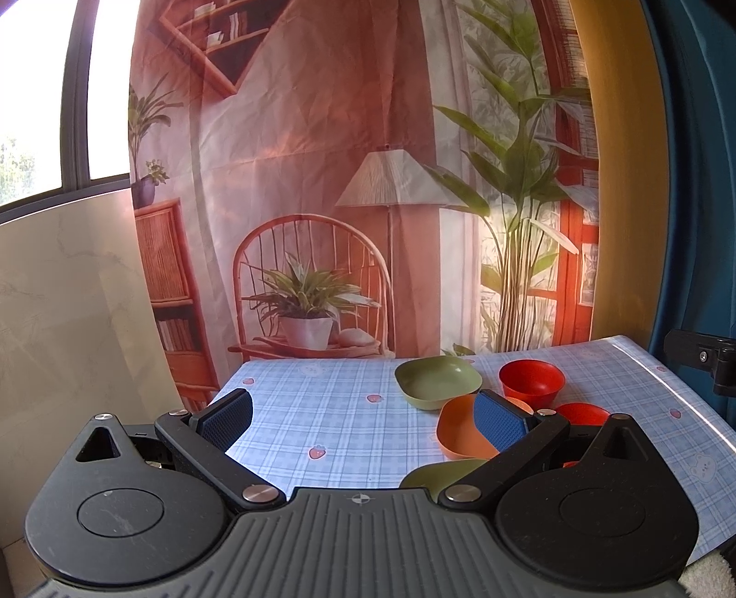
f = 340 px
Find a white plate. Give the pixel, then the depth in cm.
I don't see the white plate anywhere in the frame.
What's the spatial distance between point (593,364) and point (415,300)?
They're about 42.5 centimetres apart.
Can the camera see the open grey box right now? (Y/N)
N
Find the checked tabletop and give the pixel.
(322,414)
